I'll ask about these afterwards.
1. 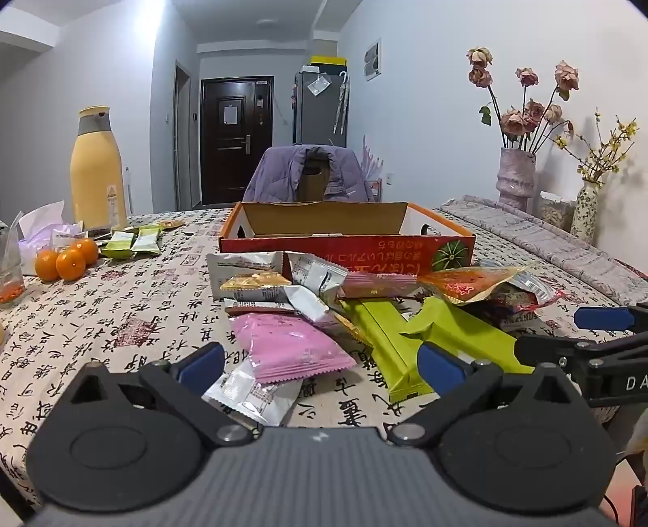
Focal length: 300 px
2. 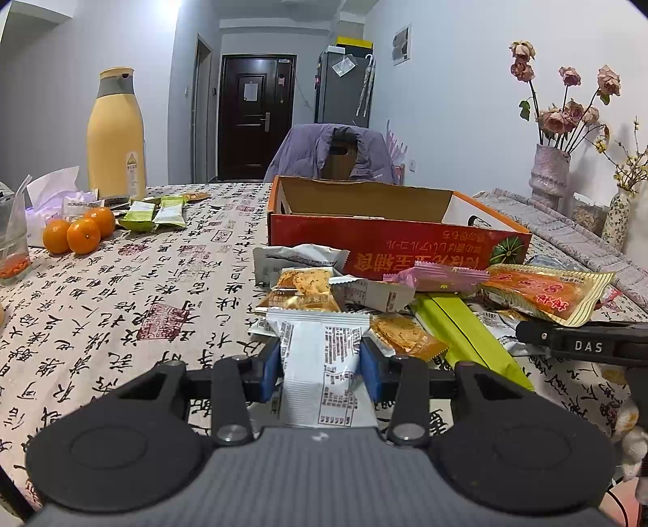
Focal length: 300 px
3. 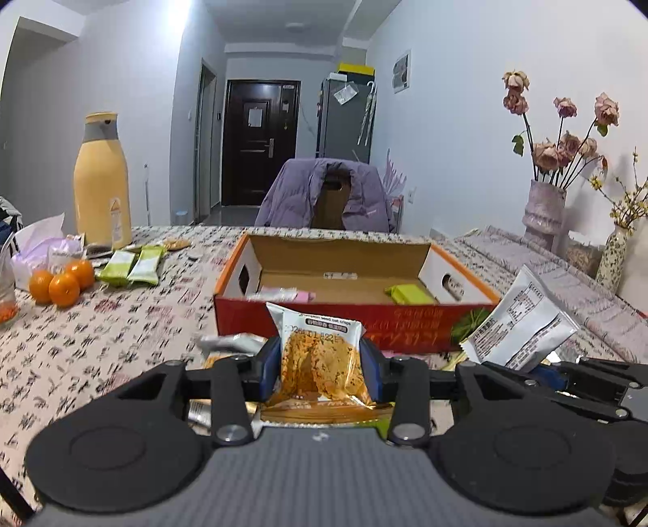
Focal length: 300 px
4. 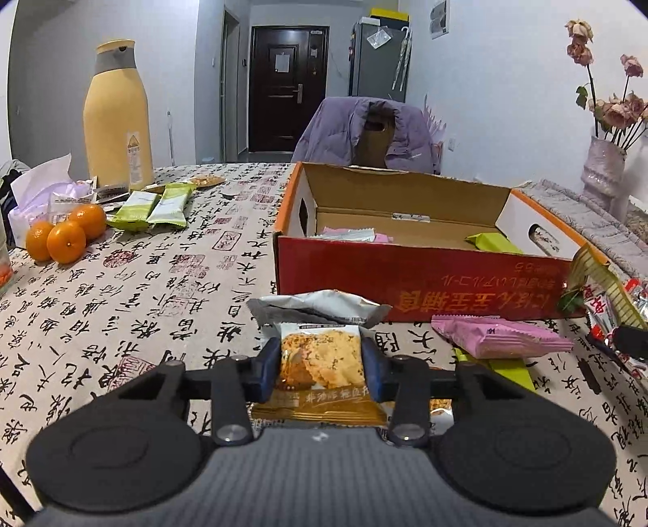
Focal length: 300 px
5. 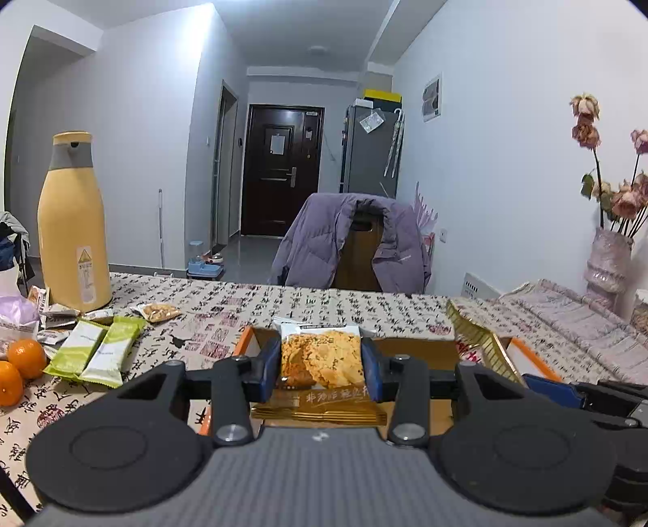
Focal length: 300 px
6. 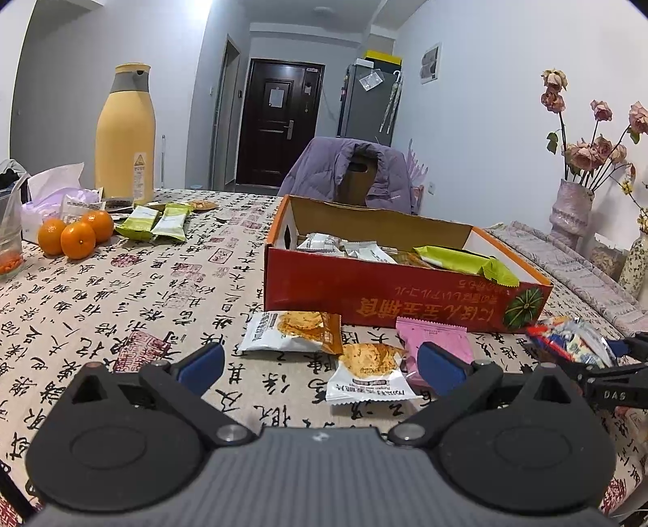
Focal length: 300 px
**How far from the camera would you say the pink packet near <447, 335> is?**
25.8 centimetres.

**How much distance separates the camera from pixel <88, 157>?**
227.9 centimetres.

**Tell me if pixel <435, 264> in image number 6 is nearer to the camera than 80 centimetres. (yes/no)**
Yes.

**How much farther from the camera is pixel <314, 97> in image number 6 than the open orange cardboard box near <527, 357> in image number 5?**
397.1 centimetres.

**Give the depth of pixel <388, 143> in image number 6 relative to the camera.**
301.5 centimetres.

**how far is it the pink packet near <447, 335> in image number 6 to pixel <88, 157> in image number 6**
346.1 centimetres.

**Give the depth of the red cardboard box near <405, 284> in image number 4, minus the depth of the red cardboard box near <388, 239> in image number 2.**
-9.2 centimetres.

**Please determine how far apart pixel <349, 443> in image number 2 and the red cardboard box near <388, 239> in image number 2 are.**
26.5 centimetres.

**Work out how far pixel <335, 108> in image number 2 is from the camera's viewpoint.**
290.5 centimetres.

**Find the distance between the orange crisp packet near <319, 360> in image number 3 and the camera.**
13.6 centimetres.

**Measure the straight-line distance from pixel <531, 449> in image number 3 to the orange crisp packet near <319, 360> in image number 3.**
10.3 centimetres.

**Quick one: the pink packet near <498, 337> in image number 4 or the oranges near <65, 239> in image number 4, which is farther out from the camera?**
The oranges.

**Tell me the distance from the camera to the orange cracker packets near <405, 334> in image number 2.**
22.4 centimetres.

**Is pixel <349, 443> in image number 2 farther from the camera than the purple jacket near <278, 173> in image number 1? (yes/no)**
No.

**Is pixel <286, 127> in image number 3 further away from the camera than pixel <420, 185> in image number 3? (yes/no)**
Yes.

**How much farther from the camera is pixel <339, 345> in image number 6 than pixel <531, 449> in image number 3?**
18.9 centimetres.

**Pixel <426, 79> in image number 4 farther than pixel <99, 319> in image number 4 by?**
188.8 centimetres.

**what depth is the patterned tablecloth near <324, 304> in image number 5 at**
57.2 centimetres.

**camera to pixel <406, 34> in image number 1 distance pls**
152.7 centimetres.

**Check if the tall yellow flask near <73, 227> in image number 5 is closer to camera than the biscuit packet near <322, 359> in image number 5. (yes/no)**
No.

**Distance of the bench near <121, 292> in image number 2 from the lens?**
26.1 centimetres.

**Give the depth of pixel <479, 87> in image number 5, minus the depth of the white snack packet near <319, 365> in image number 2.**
119.8 centimetres.

